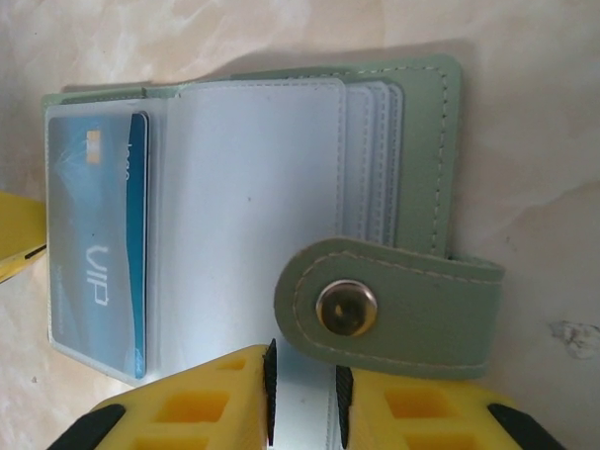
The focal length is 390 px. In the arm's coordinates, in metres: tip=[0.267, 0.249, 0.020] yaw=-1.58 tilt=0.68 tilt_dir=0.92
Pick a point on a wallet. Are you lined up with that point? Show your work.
Wallet: pixel (300, 182)
Spot straight below the gripper: (307, 363)
Error right in the picture ≈ -0.001 m
Error up in the picture ≈ 0.043 m
Picture right, in the arm's axes = (cos(yaw), sin(yaw)) = (cos(-1.58), sin(-1.58)) = (-0.009, -1.000)
Picture up, in the arm's axes = (-sin(yaw), cos(yaw)) = (1.000, -0.009)
Move = error right × picture right + error up × picture up = -0.001 × (-0.009, -1.000) + 0.043 × (1.000, -0.009) = (0.043, 0.001) m
New position = tip + move = (0.267, 0.249) + (0.043, 0.001) = (0.310, 0.250) m
Distance to move = √(0.043² + 0.001²) = 0.043 m
Lined up (within 0.02 m)? 0.043 ≥ 0.02, so no
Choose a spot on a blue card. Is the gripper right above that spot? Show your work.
Blue card: pixel (97, 175)
Spot straight below the gripper: (307, 363)
Error right in the picture ≈ -0.080 m
Error up in the picture ≈ 0.046 m
Picture right, in the arm's axes = (cos(yaw), sin(yaw)) = (cos(-1.58), sin(-1.58)) = (-0.009, -1.000)
Picture up, in the arm's axes = (-sin(yaw), cos(yaw)) = (1.000, -0.009)
Move = error right × picture right + error up × picture up = -0.080 × (-0.009, -1.000) + 0.046 × (1.000, -0.009) = (0.047, 0.080) m
New position = tip + move = (0.267, 0.249) + (0.047, 0.080) = (0.314, 0.329) m
Distance to move = √(0.047² + 0.080²) = 0.093 m
Lined up (within 0.02 m)? 0.093 ≥ 0.02, so no
